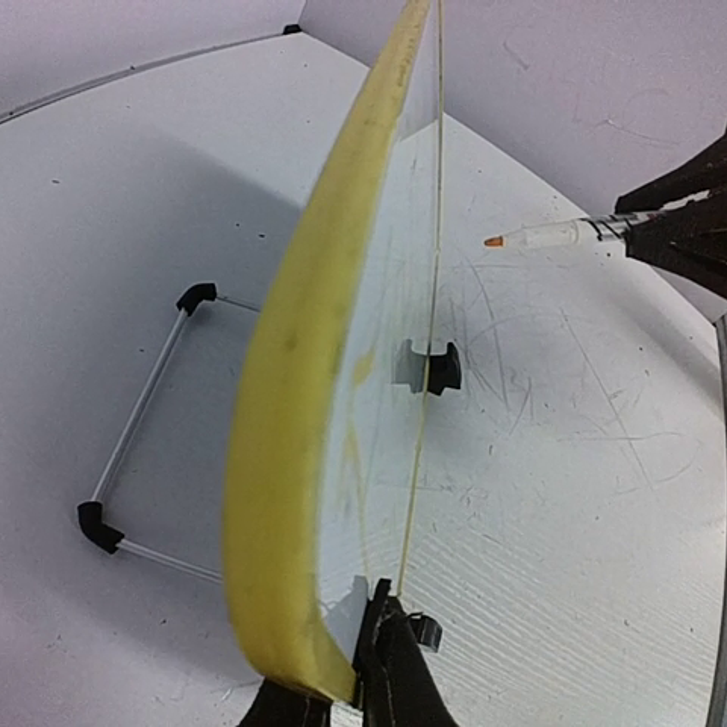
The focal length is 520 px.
[request] Determine the displacement, expressed in the gripper frame, that brings the fingertips to the marker. Measure in centimeters. A rough figure will do.
[reply] Estimate: 8 centimeters right, 5 centimeters up and 11 centimeters forward.
